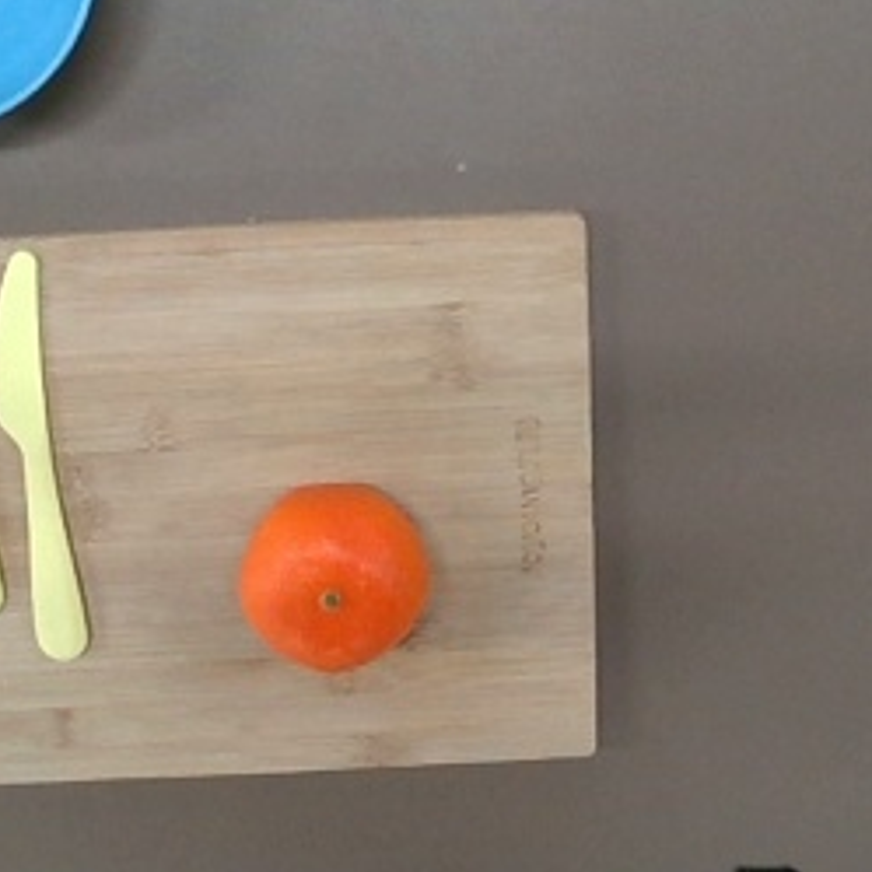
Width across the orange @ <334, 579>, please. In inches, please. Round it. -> ~3 inches
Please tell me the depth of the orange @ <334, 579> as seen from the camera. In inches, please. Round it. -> ~20 inches
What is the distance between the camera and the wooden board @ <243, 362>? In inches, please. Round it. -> ~22 inches
